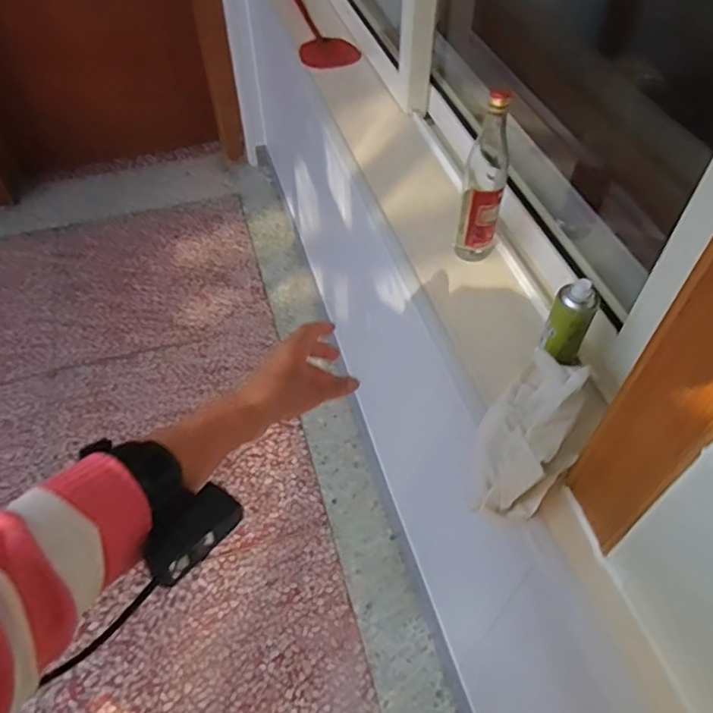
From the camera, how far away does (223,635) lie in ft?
4.451

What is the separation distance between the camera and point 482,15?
1.328 meters

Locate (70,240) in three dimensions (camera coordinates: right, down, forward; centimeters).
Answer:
(-111.6, -45.1, 225.7)

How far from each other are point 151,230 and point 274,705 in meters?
1.740

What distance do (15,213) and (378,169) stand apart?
6.380ft

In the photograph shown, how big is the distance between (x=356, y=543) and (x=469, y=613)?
1.090 ft

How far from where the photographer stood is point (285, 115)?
2375mm

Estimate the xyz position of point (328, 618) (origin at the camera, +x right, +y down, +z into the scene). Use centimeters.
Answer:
(-6.6, 62.5, 138.1)

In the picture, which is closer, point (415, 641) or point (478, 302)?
point (478, 302)

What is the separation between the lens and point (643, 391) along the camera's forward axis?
0.533 meters

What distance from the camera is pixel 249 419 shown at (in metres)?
0.463

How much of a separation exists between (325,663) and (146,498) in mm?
1119

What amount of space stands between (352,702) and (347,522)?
1.362 ft

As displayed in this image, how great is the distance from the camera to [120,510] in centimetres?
36.3

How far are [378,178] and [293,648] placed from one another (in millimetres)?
1064

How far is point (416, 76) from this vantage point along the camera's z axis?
120.6 centimetres

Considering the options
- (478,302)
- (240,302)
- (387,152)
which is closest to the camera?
(478,302)

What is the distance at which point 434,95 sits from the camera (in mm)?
1242

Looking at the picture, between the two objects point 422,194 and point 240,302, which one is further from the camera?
point 240,302

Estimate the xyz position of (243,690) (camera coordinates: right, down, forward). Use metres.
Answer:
(-0.251, 0.745, 1.291)

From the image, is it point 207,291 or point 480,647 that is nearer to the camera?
point 480,647

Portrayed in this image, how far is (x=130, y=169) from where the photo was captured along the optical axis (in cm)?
254.4

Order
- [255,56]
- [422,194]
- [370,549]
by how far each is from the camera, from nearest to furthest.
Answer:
[422,194], [370,549], [255,56]
